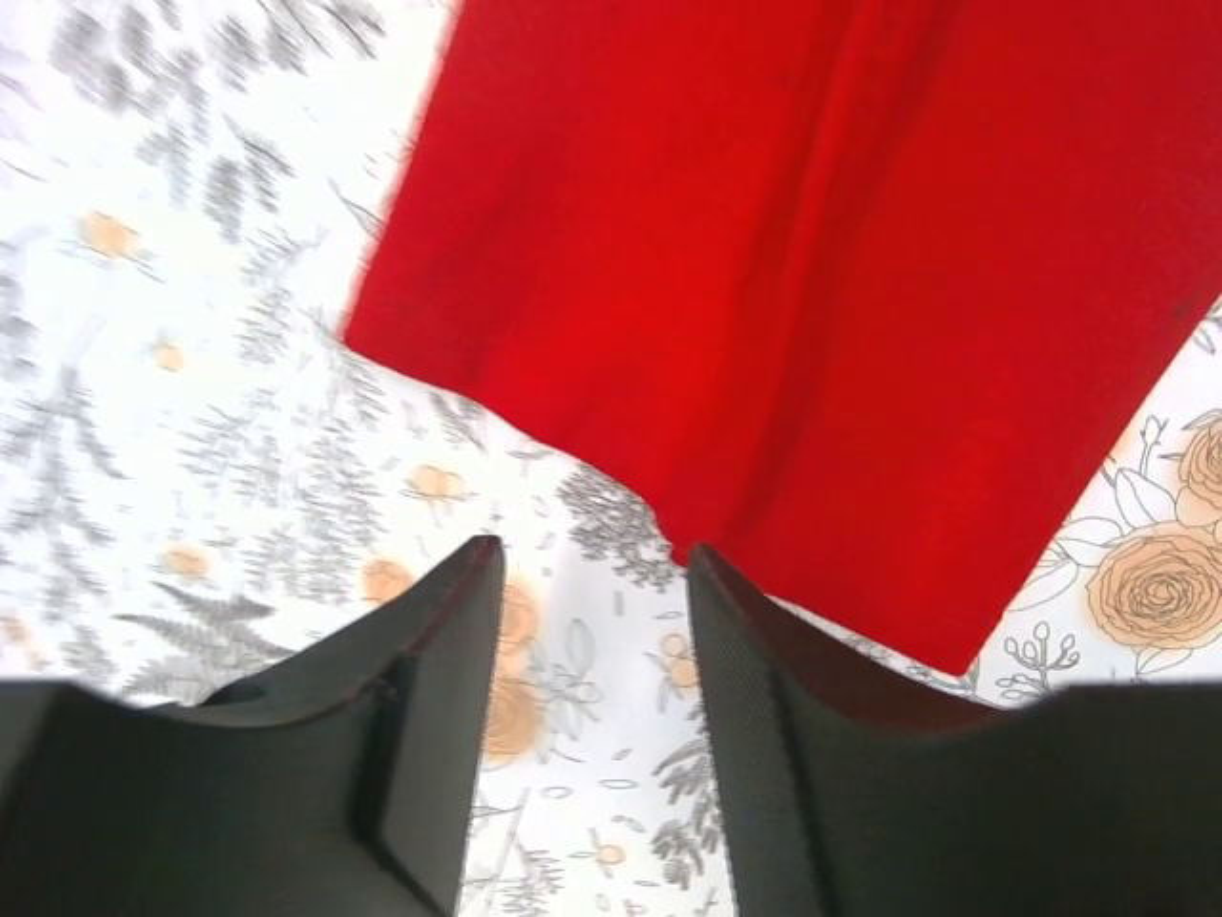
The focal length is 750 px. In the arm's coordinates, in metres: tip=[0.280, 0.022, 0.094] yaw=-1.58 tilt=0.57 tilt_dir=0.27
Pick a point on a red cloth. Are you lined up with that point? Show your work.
Red cloth: at (842, 272)
Spot straight below the gripper: (640, 437)
Error right in the image ≈ 0.054 m
Error up in the image ≈ 0.048 m
Image right, in the arm's axes = (cos(yaw), sin(yaw)) = (cos(-1.58), sin(-1.58)) = (-0.009, -1.000)
Image up, in the arm's axes = (-sin(yaw), cos(yaw)) = (1.000, -0.009)
Move = error right · image right + error up · image up = 0.054 · (-0.009, -1.000) + 0.048 · (1.000, -0.009) = (0.048, -0.054) m
Target = tip + move = (0.280, 0.022) + (0.048, -0.054) = (0.328, -0.032) m
Distance to move = √(0.048² + (-0.054)²) = 0.072 m
Lined up (within 0.02 m)? 0.072 ≥ 0.02, so no
